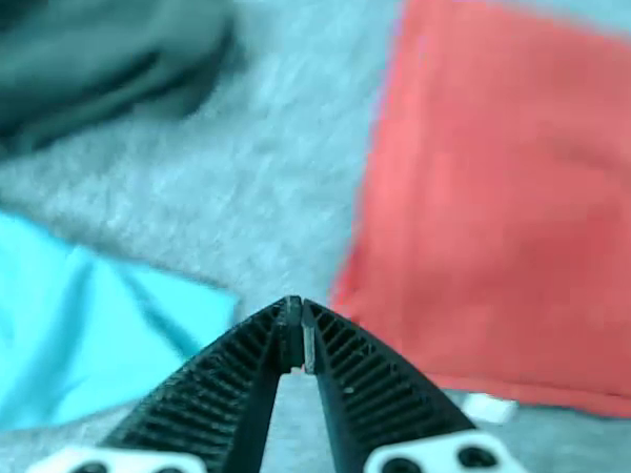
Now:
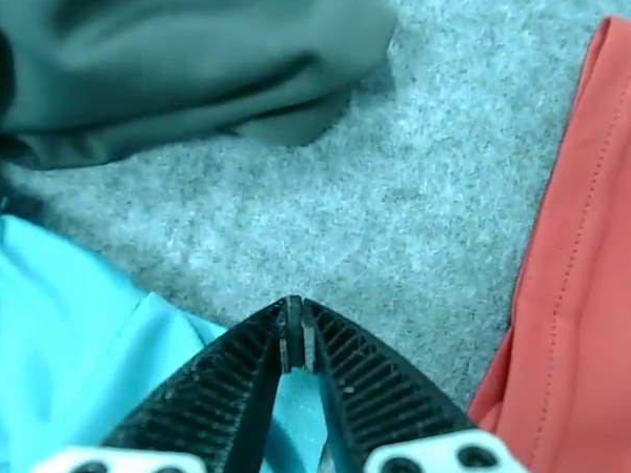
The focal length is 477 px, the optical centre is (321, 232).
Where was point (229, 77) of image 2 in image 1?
[101, 75]
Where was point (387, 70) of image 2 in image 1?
[242, 47]
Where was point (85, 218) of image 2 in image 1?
[25, 201]
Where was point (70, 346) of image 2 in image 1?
[24, 290]
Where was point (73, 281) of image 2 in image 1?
[18, 243]
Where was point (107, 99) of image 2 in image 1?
[17, 105]
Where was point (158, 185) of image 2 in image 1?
[77, 166]
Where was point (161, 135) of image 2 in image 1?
[67, 126]
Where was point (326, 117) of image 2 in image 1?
[194, 94]
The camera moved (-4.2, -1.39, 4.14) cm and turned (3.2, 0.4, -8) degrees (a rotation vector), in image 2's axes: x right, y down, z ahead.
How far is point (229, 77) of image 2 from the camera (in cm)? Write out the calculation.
Match in image 1: (101, 75)
Lens distortion: small
With the camera's turn undone = (101, 75) rotated by (-3.2, -0.4, 8) degrees = (123, 75)
Shift in x = 123 - 229 = -106 px
Pixels from centre = 123 - 321 = -198 px
Depth = (focal length * move right - pixels from centre * move ahead) / shift = (477 * (-4.2) - (-198) * 4.14) / (-106) = (-2003.4 - (-819.72)) / (-106) = -1183.68 / (-106) = 11.2 cm
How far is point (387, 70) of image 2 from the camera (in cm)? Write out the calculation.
Match in image 1: (242, 47)
Lens distortion: small
With the camera's turn undone = (242, 47) rotated by (-3.2, -0.4, 8) degrees = (264, 68)
Shift in x = 264 - 387 = -123 px
Pixels from centre = 264 - 321 = -57 px
Depth = (focal length * move right - pixels from centre * move ahead) / shift = (477 * (-4.2) - (-57) * 4.14) / (-123) = (-2003.4 - (-235.98)) / (-123) = -1767.42 / (-123) = 14.4 cm
